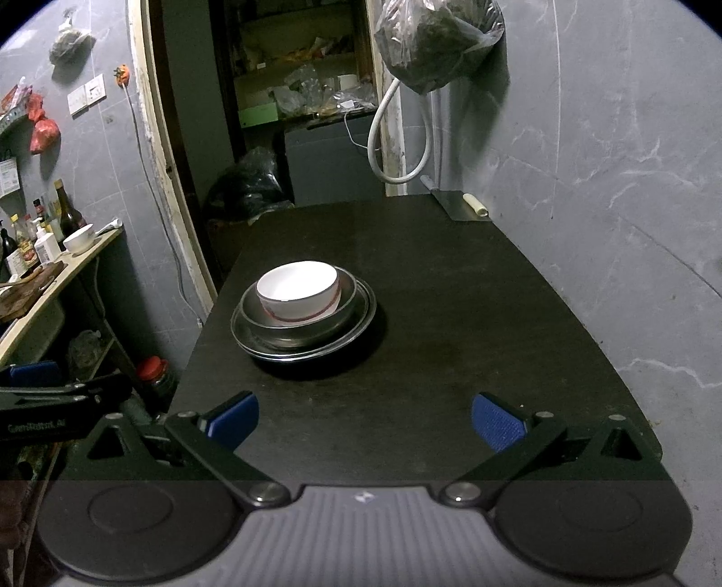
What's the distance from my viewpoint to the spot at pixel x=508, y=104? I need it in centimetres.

43.0 centimetres.

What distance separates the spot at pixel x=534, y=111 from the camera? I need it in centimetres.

37.0 centimetres.

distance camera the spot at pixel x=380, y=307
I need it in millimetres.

418 millimetres.

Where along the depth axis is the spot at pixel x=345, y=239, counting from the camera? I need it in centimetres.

58.7 centimetres.

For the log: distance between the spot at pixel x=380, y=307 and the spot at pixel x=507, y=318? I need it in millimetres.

158 millimetres.

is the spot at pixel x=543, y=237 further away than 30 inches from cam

No.

